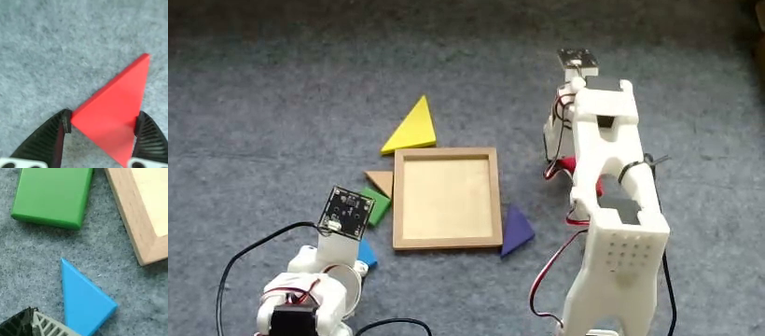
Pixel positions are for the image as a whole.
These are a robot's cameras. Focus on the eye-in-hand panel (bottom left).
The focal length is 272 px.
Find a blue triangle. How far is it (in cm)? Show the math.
Position in the image: (86, 301)
Endpoints: (64, 311), (90, 281)
Span in the image = √((90 - 64)² + (311 - 281)²) = 40 px
Real span ≈ 1.9 cm
Depth = focal length · real span / span in the image = 272 · 1.9 / 40 = 12.9 cm
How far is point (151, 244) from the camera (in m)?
0.123
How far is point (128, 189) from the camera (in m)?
0.127
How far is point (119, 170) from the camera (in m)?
0.128
